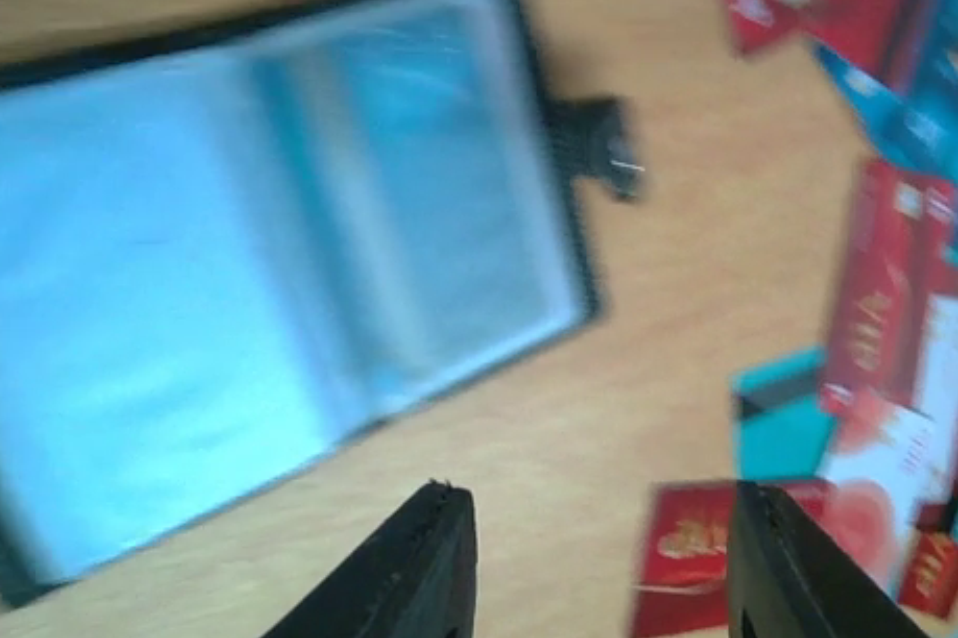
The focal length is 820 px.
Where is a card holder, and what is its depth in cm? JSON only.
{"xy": [234, 240], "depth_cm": 17.4}
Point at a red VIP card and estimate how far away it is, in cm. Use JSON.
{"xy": [683, 553], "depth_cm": 27.4}
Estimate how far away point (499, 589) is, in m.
0.237
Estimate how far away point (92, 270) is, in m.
0.160
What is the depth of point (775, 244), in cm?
28.0
